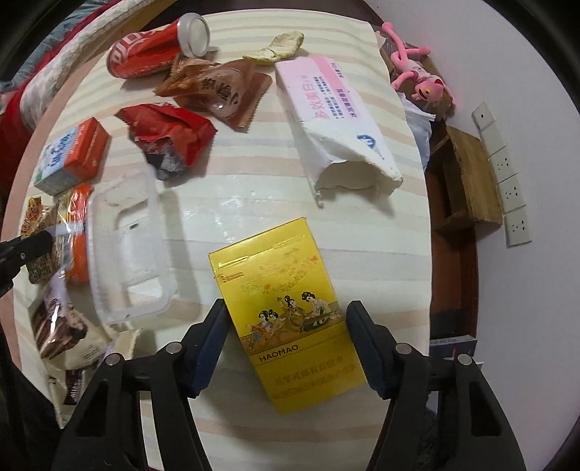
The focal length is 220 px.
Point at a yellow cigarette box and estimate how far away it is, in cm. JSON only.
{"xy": [286, 308], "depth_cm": 10.6}
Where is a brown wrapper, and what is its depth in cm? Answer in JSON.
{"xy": [217, 86], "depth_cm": 12.1}
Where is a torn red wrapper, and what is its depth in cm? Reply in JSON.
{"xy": [167, 137], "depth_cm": 10.8}
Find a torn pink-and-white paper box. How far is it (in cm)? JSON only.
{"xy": [334, 126], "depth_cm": 10.7}
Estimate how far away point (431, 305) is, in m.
0.549
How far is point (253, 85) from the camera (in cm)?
13.8
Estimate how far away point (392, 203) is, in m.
0.137
